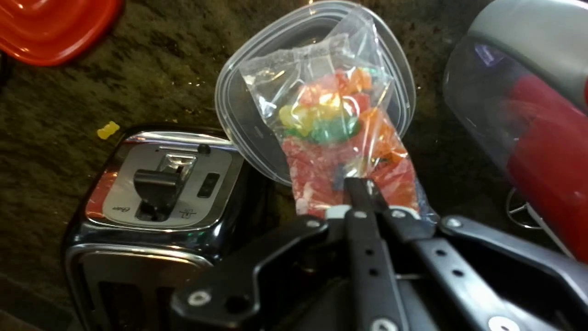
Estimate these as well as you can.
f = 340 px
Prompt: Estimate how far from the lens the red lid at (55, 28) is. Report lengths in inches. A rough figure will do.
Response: Looks like 13 in.

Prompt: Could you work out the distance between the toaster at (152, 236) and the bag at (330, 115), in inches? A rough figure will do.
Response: Approximately 8 in.

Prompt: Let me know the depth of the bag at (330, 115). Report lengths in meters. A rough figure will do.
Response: That's 0.17 m.

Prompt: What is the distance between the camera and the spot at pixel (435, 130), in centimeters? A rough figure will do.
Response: Depth: 41 cm.

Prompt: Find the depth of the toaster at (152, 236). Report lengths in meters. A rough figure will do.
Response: It's about 0.28 m away.

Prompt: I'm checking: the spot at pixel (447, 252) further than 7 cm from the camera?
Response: Yes.

